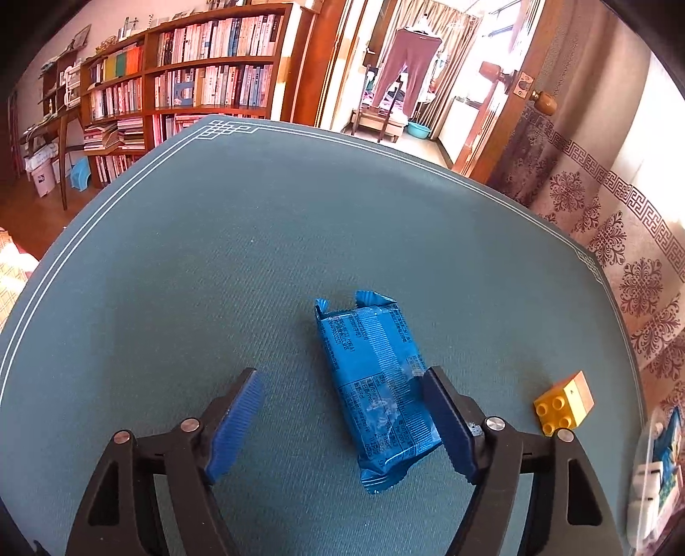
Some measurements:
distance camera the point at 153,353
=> about 11.7 cm
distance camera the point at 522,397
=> about 15.1 cm
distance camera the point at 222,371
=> about 12.3 cm
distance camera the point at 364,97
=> about 221.0 cm
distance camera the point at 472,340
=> about 17.0 cm
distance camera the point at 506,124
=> about 35.9 cm
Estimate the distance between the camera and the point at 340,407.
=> about 12.7 cm
